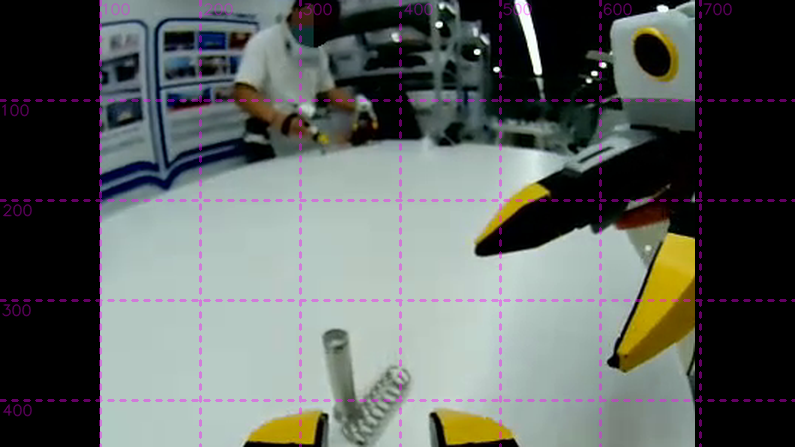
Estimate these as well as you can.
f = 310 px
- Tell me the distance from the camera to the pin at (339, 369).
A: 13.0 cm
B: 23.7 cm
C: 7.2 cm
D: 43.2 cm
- A
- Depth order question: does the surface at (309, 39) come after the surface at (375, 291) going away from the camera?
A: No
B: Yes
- B
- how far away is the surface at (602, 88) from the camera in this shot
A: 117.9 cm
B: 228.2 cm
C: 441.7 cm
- C
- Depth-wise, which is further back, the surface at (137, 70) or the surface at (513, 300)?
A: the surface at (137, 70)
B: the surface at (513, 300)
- A
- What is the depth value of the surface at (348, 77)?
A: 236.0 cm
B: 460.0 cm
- A
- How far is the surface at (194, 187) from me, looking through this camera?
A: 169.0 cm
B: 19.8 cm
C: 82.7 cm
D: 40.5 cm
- C
